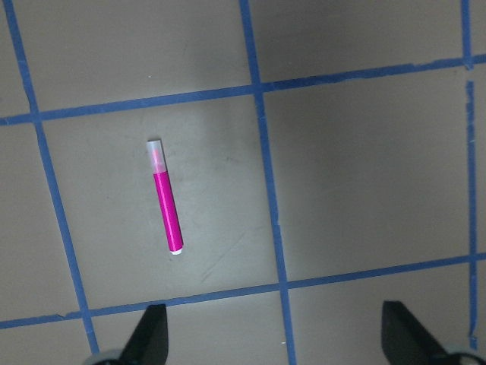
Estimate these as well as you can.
Operator: Work out how the tool tip must move in its own frame to touch the pen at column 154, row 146. Answer in a sentence.
Robot: It needs 11.4 cm left, 7.2 cm up and 23.6 cm forward.
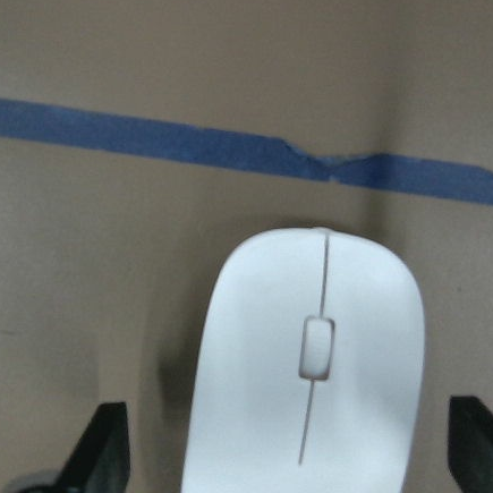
Operator: Work out how the tool tip must move in its own frame to touch the mouse. Answer in a sentence.
Robot: It needs 0.5 cm right, 2.9 cm up and 2.9 cm back.
